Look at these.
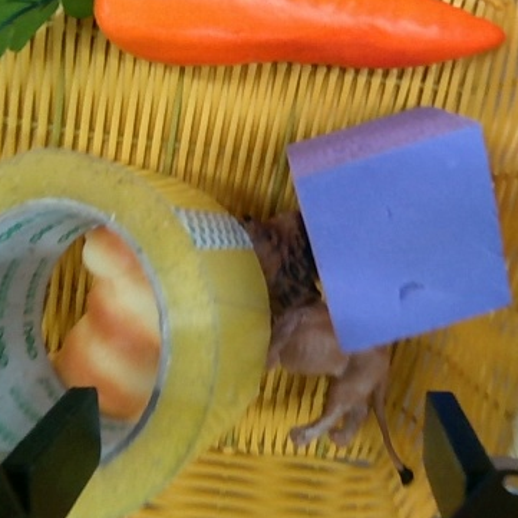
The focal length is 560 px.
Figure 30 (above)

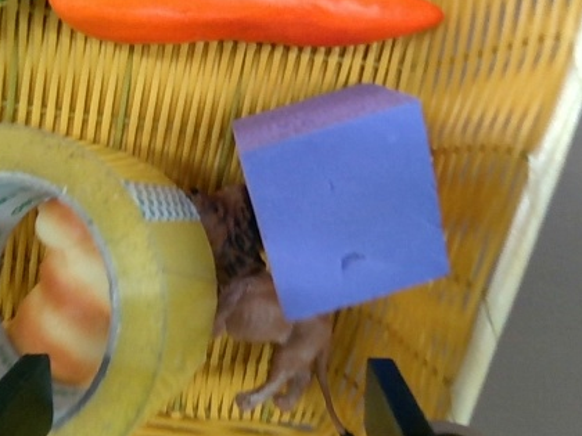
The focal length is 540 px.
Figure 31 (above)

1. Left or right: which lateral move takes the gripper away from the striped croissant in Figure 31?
Right
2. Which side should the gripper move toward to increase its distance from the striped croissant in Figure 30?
Right
